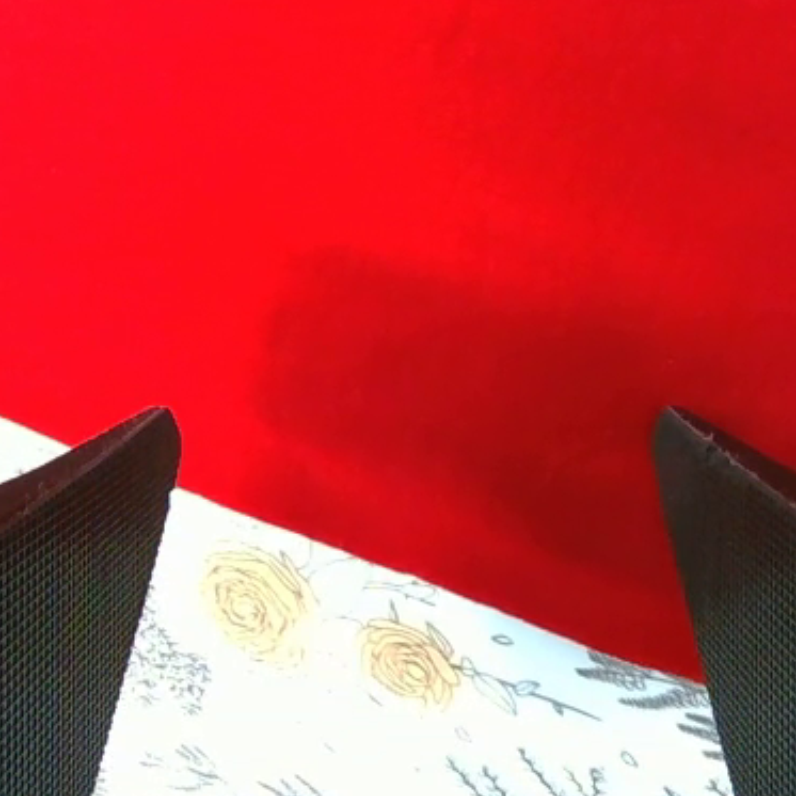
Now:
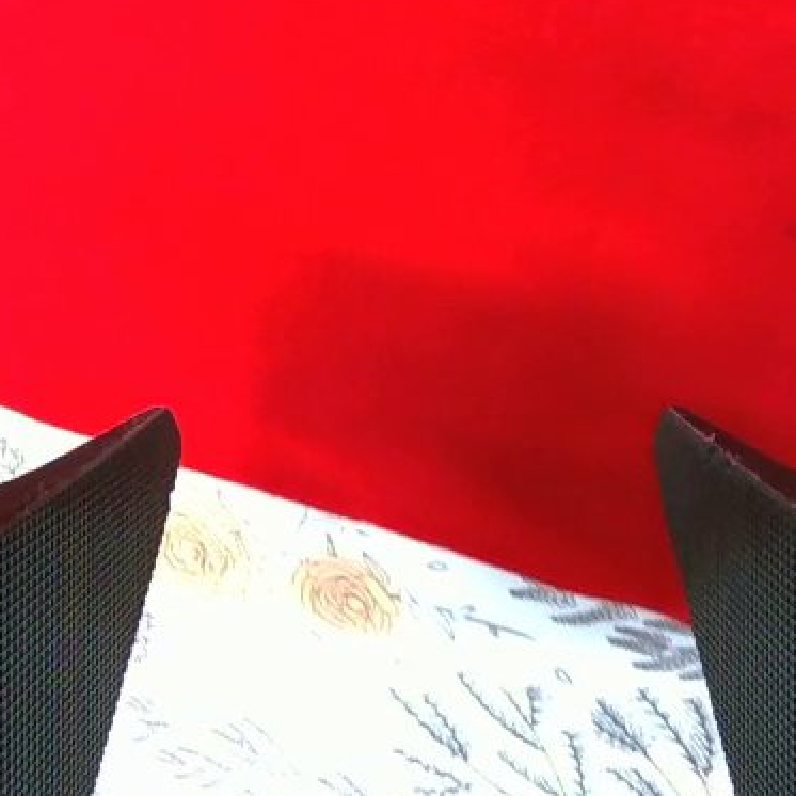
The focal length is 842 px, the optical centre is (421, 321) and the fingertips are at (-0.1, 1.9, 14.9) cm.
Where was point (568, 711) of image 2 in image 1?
out of view
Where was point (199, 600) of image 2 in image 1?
[257, 659]
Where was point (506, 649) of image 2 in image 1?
[571, 728]
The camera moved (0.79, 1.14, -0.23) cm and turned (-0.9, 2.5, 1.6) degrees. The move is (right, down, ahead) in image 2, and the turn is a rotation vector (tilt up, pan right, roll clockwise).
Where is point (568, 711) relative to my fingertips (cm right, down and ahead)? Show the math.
In image 1: out of view, so can't triangulate
Depth ≈ 18.3 cm
Right of the camera = (x - centre x) · depth / focal length = (568 - 421) · 18.3 / 842 = 3.2 cm
Down from the camera = (y - centre y) · depth / focal length = (711 - 321) · 18.3 / 842 = 8.5 cm
Offset = (right, down, depth) - fingertips = (3.2, 8.5, 18.3) - (-0.1, 1.9, 14.9) = (3.3, 6.6, 3.4) cm
Between the fingers? no
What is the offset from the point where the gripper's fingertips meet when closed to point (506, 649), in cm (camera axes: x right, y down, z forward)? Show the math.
In image 1: (571, 728)
Lens distortion: small
Without the rotation = (571, 728) rotated by (0.9, -2.5, -1.6) degrees = (543, 705)
Parallax in y = 705 - 649 = 56 px
Pixels from centre = 705 - 321 = 384 px
Depth = (focal length · move down - pixels from centre · move ahead) / parallax = (842 · 1.14 - 384 · (-0.23)) / 56 = (959.88 - (-88.32)) / 56 = 1048.2 / 56 = 18.7 cm
Right of the camera = (x - centre x) · depth / focal length = (506 - 421) · 18.7 / 842 = 1.9 cm
Down from the camera = (y - centre y) · depth / focal length = (649 - 321) · 18.7 / 842 = 7.3 cm
Offset = (right, down, depth) - fingertips = (1.9, 7.3, 18.7) - (-0.1, 1.9, 14.9) = (2.0, 5.4, 3.8) cm
Between the fingers? no
